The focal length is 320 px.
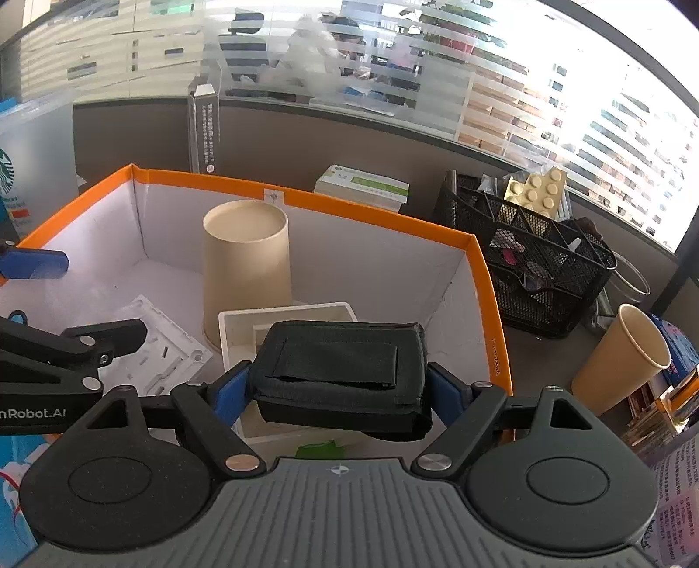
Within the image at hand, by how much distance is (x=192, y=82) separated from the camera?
0.327 metres

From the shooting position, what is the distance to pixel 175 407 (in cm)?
7.8

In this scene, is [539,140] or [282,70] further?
[282,70]

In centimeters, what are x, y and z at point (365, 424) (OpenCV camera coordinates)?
(1.1, 5.0, 11.5)

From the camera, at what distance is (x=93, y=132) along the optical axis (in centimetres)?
38.6

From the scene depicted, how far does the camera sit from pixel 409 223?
0.209m

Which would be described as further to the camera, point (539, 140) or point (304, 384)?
point (539, 140)

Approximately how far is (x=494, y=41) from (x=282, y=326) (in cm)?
33.5

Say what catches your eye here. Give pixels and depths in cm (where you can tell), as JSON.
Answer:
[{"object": "white flat plate", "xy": [161, 354], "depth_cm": 18.0}, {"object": "upturned tan paper cup", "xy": [247, 271], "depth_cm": 18.8}, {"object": "black mesh organizer", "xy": [541, 266]}, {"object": "black wallet", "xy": [345, 371], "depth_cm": 12.3}, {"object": "white tray", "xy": [288, 314]}, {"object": "orange-rimmed white box", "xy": [484, 281], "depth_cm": 17.5}]

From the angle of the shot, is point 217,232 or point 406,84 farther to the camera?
point 406,84

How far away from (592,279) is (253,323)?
1.003ft

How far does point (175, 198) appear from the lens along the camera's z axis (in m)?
0.231

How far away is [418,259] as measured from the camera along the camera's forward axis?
223 mm

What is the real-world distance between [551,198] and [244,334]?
13.29 inches

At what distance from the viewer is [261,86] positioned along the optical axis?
0.320m

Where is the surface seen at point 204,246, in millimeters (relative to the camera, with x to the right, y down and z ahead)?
(-82, -27, 190)

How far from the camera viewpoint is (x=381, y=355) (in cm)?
12.8

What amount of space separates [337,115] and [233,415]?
1.051 ft
